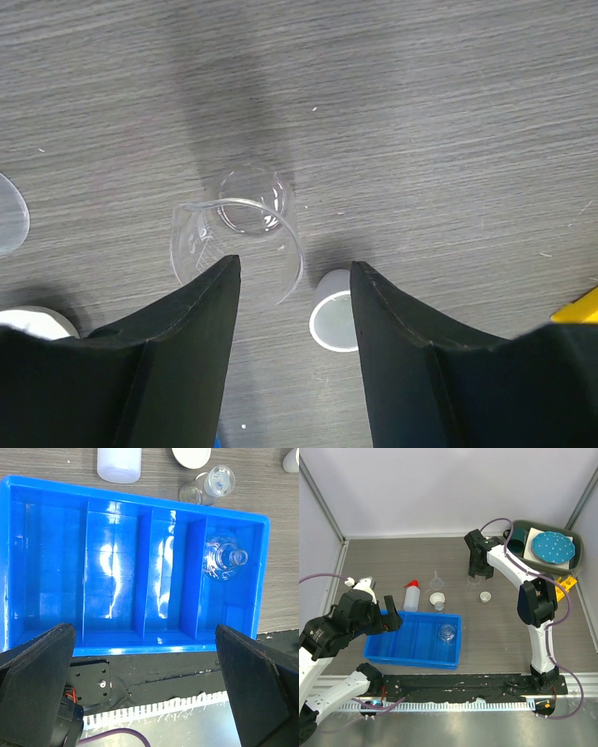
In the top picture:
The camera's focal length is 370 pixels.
what's the forward distance to the small white round dish at 334,322 from the fingertips along the gripper's axis
Use cm. Digits only. 1.7
Which way is the small white round dish at 334,322 from the fingertips, left or right, and how far in cm? Digits only. Positive means right. +2.4
